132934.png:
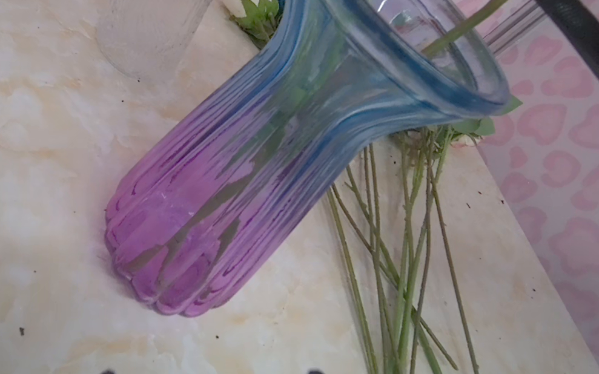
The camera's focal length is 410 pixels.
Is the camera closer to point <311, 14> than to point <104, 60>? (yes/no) yes
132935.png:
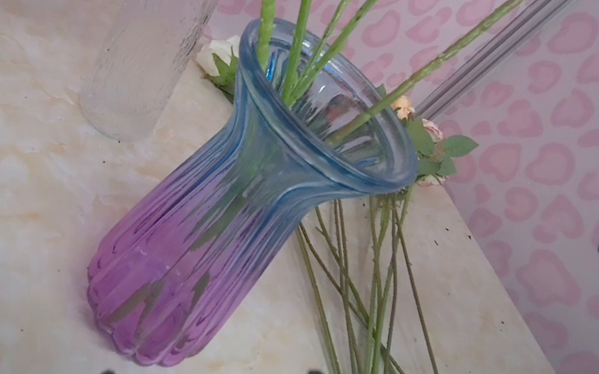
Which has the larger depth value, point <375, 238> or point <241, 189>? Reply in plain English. Of point <375, 238> and point <241, 189>, the one sitting further away is point <375, 238>.
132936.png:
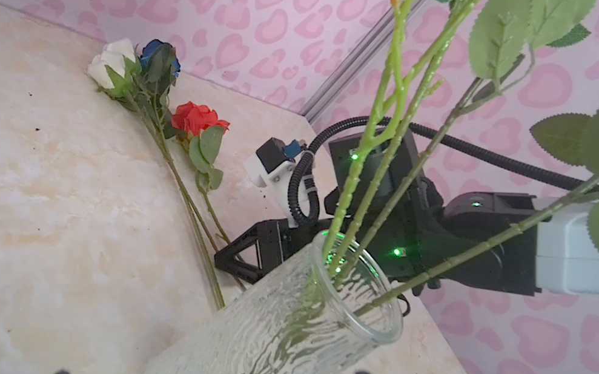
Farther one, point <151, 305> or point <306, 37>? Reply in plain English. Between point <151, 305> and point <306, 37>, the one lying at greater depth is point <306, 37>.
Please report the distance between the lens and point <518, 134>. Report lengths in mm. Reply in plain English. From the viewpoint of this photo, point <518, 134> is 796 mm away.
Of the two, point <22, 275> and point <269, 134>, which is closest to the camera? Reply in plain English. Of point <269, 134> and point <22, 275>, the one nearer the lens is point <22, 275>.
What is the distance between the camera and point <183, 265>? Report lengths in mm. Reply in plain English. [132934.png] Point <183, 265> is at a depth of 226 mm.
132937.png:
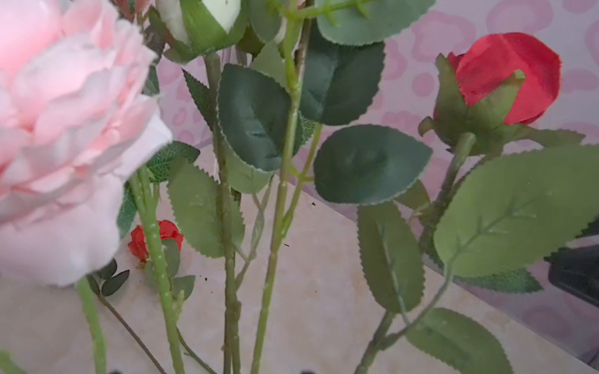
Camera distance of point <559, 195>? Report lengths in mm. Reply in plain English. The depth of point <559, 195> is 181 mm.
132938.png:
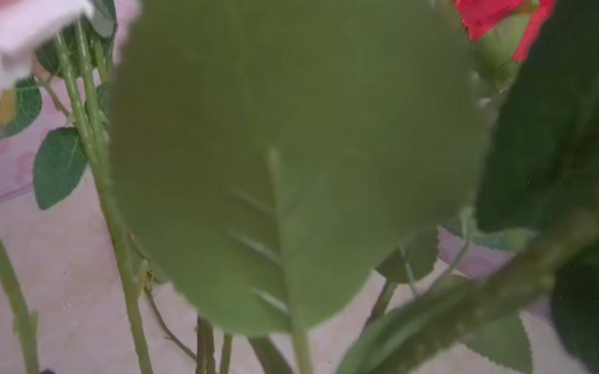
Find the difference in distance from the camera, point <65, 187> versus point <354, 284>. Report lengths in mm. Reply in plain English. Behind point <354, 284>, at a greater camera distance, sits point <65, 187>, by 57 mm.
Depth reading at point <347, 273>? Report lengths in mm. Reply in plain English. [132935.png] The estimated depth of point <347, 273> from the camera is 486 mm.
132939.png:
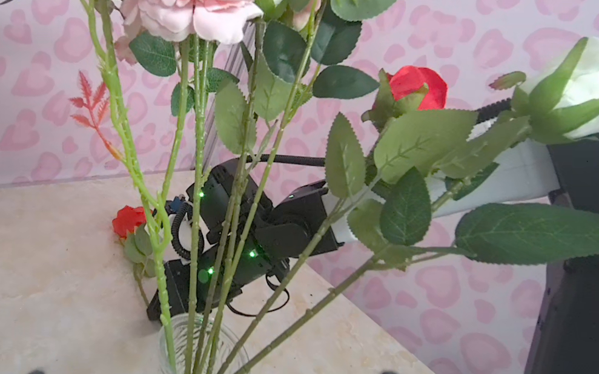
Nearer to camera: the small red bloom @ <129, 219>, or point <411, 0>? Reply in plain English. For the small red bloom @ <129, 219> versus point <411, 0>, closer to the camera is the small red bloom @ <129, 219>.
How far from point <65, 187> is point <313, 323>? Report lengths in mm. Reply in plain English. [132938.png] From point <313, 323> to point <65, 187> it is 106 mm.
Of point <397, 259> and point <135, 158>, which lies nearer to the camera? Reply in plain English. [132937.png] Between point <397, 259> and point <135, 158>, the lens is nearest to point <135, 158>.
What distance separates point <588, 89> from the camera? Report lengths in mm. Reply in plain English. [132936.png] Point <588, 89> sits 747 mm from the camera.
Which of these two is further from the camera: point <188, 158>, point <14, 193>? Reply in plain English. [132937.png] Of point <188, 158> and point <14, 193>, the one sitting further away is point <188, 158>.
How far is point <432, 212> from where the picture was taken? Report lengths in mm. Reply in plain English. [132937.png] Point <432, 212> appears at a camera distance of 201 mm.
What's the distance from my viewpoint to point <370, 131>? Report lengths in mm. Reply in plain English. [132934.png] Looking through the camera, point <370, 131> is about 171 mm away.
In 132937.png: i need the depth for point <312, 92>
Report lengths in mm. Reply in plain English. The estimated depth of point <312, 92> from the camera is 154 mm.
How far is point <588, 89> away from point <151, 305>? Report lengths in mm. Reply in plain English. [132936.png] Point <588, 89> and point <151, 305> sit about 733 mm from each other.
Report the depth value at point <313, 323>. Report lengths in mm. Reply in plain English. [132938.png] Point <313, 323> sits 79 mm from the camera.
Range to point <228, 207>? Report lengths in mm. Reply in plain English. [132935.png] Relative to the camera, point <228, 207> sits at a depth of 207 mm.
